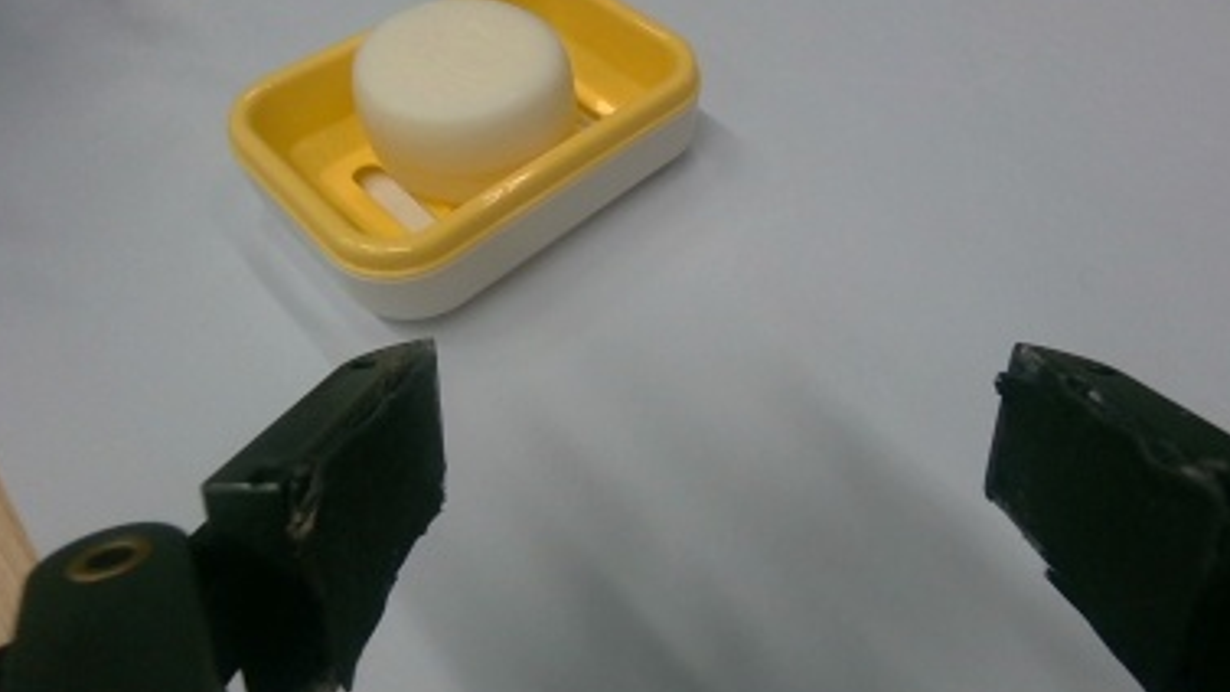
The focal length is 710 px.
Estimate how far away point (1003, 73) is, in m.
0.288
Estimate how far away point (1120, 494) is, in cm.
7.1
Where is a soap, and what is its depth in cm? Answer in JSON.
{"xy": [461, 63], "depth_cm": 20.4}
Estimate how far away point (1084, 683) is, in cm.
16.2
